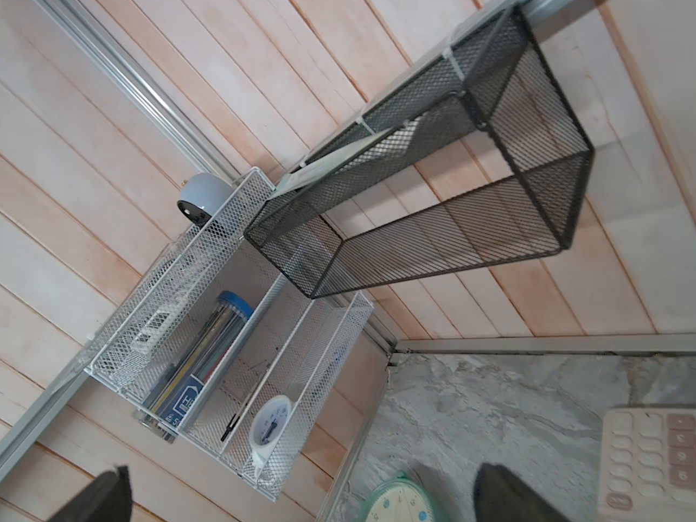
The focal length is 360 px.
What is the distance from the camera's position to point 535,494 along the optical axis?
0.281ft

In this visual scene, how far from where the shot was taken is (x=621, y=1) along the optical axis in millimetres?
293

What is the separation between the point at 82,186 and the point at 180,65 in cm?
21.7

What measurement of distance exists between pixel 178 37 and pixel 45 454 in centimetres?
54.1

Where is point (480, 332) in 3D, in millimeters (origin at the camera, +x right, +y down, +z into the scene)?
(206, 108, 607)

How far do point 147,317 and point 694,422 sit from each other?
55.0 centimetres

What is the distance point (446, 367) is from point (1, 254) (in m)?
0.66

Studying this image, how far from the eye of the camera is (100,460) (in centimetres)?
45.1

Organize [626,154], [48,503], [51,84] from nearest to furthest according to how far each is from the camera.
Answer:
[626,154] → [48,503] → [51,84]

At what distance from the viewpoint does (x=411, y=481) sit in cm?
51.7

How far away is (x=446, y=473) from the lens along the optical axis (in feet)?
1.61

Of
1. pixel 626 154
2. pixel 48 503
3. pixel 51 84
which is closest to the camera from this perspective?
pixel 626 154

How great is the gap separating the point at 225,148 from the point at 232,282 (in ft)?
0.69

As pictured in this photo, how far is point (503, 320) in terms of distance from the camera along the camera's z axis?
1.860ft

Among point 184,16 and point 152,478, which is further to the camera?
point 152,478

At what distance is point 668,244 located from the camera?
1.291 feet

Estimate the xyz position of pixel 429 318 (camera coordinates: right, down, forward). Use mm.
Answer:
(136, 94, 647)

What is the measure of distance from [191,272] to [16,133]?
0.31 metres

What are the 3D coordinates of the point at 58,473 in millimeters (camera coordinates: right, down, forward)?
(-375, 258, 420)

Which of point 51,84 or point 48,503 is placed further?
point 51,84

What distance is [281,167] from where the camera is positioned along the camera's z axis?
0.56m

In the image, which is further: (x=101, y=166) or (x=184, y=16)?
(x=101, y=166)

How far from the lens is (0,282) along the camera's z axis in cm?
41.5
